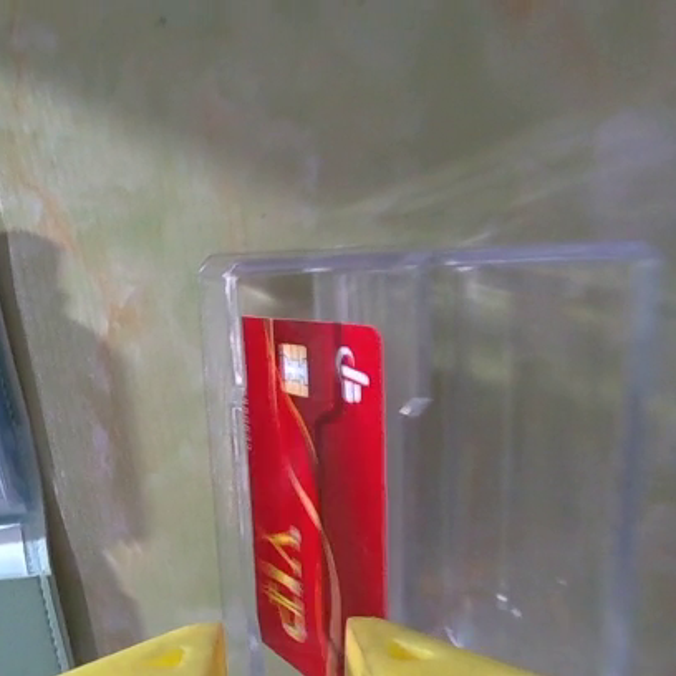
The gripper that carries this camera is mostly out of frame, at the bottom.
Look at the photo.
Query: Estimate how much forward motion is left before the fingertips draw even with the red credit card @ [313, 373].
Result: The red credit card @ [313, 373]: 4.2 cm.
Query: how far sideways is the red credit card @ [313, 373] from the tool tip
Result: It's 0.6 cm to the right.
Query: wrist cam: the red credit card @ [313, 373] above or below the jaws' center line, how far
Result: 2.6 cm up in the tool frame.
